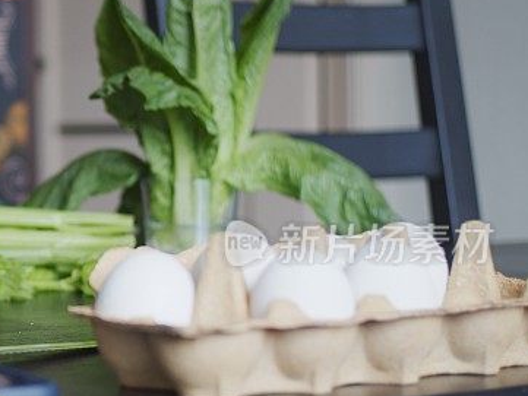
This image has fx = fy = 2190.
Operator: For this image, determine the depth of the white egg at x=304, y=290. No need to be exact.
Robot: Around 96 centimetres.
